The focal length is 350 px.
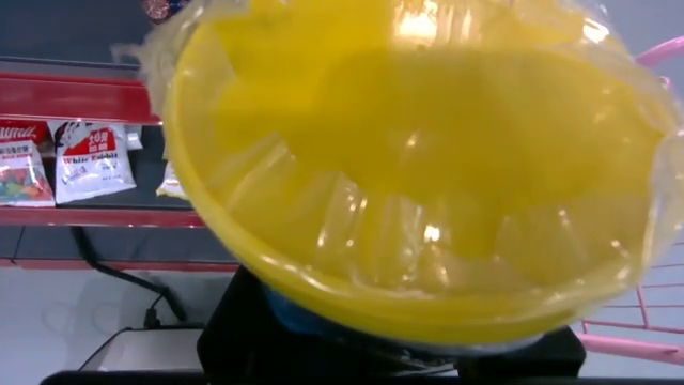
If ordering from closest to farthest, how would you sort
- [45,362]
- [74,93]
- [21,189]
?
1. [74,93]
2. [21,189]
3. [45,362]

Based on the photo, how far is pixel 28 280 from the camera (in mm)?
1003

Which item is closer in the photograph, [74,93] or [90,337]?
[74,93]

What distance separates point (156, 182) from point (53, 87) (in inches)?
16.65

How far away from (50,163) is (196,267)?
0.490m

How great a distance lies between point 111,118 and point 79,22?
0.074 m

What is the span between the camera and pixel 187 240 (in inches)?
40.73

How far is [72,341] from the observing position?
96.6cm

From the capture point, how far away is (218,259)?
1.030 m

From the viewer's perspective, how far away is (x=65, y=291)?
3.296 feet

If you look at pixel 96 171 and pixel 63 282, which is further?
pixel 63 282

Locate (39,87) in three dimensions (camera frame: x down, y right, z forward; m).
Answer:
(-0.081, -0.227, 0.265)

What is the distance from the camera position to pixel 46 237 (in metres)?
1.004

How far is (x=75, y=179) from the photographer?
634 millimetres

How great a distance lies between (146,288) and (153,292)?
2.4cm

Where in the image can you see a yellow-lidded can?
[428, 160]

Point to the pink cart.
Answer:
(641,345)

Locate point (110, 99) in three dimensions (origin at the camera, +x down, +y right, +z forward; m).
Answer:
(-0.074, -0.180, 0.274)

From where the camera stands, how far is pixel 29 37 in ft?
0.860
